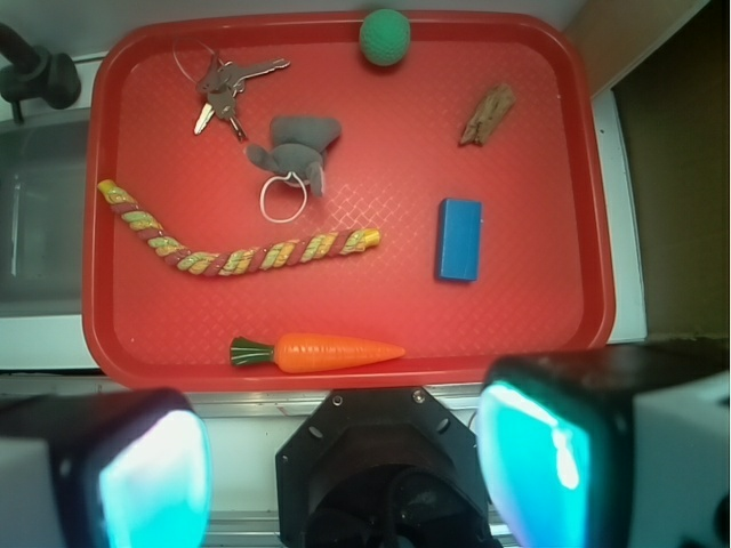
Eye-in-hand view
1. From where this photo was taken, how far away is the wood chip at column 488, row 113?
0.310 m
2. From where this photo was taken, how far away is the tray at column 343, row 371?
0.287 m
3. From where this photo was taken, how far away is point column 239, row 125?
0.311 m
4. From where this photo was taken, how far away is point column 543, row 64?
0.320 m
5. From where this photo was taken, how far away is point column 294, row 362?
0.279 m
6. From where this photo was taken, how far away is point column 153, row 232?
0.295 m
